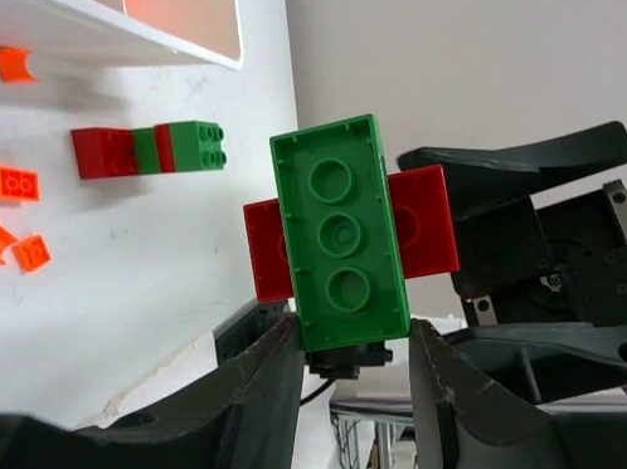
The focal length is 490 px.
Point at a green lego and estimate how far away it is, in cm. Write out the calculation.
Pixel: (146, 152)
Opposite edges: (143, 129), (149, 174)
Apparent size = √((149 - 143)² + (174 - 129)²) = 45 px
Physical size ≈ 2.9 cm
Distance from the camera = focal length · physical size / apparent size = 490 · 2.9 / 45 = 31.6 cm
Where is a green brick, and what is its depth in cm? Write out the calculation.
Pixel: (348, 278)
Opposite edges: (323, 126), (358, 343)
Apparent size = √((358 - 323)² + (343 - 126)²) = 220 px
Physical size ≈ 6.4 cm
Distance from the camera = focal length · physical size / apparent size = 490 · 6.4 / 220 = 14.3 cm
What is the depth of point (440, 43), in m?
0.729
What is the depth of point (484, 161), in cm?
20.6
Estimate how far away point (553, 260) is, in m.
0.238
